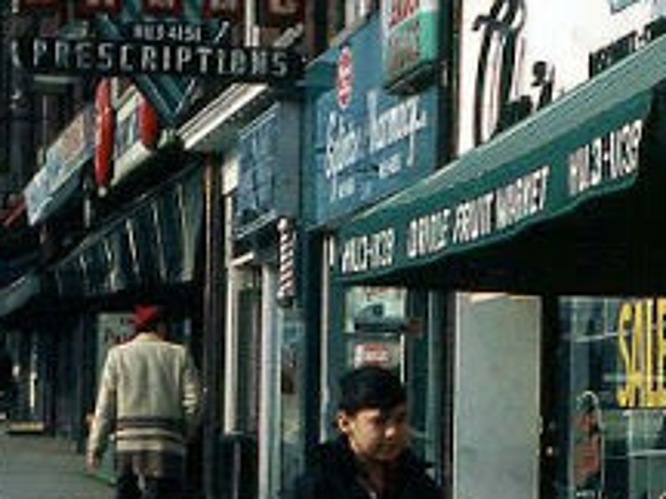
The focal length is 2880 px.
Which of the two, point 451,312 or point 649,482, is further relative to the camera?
point 451,312

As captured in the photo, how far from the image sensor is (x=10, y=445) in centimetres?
4495

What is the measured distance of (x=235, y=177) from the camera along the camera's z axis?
30684mm

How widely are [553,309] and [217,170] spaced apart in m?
13.7

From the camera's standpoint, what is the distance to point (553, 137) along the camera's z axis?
36.0 ft

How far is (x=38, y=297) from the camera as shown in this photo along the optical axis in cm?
4226

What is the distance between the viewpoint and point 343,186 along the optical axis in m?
23.8

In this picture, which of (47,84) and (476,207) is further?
(47,84)

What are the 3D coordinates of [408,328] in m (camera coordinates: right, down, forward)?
(0.58, 0.61, 22.40)

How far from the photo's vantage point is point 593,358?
1779cm

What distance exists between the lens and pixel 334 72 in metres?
24.8

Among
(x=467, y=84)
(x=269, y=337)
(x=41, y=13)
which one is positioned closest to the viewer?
(x=467, y=84)

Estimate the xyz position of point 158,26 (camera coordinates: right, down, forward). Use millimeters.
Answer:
(-1415, -1821, 23807)

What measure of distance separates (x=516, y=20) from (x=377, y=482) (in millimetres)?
10848

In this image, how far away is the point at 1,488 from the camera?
102 ft

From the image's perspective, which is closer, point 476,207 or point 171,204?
point 476,207

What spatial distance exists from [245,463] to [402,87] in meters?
8.58

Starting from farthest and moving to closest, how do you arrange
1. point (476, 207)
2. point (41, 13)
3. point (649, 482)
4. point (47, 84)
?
point (47, 84), point (41, 13), point (649, 482), point (476, 207)

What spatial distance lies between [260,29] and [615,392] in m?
10.6

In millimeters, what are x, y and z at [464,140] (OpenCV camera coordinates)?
(887, -742, 19562)

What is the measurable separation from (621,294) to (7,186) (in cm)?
4870

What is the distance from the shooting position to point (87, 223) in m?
44.7

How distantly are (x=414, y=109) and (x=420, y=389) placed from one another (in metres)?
2.42
